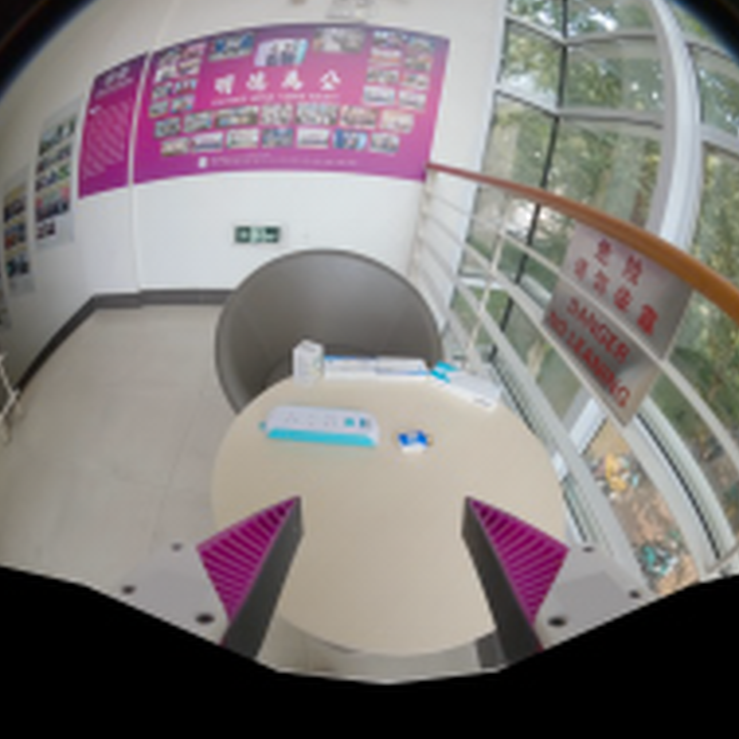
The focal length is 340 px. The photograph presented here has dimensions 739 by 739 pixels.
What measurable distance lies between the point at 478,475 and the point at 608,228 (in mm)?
573

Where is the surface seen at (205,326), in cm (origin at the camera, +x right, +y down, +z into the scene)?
(-117.0, -30.7, 222.6)

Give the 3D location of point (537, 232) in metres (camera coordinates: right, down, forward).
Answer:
(1.332, -1.107, 2.349)

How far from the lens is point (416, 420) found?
0.637 m

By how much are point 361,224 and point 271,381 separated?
5.125 ft

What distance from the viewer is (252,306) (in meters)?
1.165

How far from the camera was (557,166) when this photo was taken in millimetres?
1996

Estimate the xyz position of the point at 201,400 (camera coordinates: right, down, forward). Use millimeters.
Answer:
(-881, 159, 1634)

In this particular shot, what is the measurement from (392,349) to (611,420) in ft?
2.885

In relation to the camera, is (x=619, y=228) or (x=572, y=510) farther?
(x=572, y=510)

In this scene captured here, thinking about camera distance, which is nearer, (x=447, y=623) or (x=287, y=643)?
(x=447, y=623)

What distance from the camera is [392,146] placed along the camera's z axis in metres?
1.943

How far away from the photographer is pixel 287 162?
1.951 metres

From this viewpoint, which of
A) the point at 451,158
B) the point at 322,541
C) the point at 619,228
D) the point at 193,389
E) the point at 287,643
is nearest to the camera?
the point at 322,541

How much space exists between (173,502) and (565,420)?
1992 millimetres

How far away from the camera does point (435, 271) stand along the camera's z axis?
98.76 inches

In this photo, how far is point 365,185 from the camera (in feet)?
6.917

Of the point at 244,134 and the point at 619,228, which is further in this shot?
the point at 244,134

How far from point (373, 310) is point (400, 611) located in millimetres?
1111

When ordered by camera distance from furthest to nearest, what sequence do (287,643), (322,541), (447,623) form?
(287,643) > (322,541) > (447,623)

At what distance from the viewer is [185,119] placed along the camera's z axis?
1.608m

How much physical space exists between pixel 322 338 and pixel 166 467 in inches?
35.45

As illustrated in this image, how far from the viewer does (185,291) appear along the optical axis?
94.10 inches
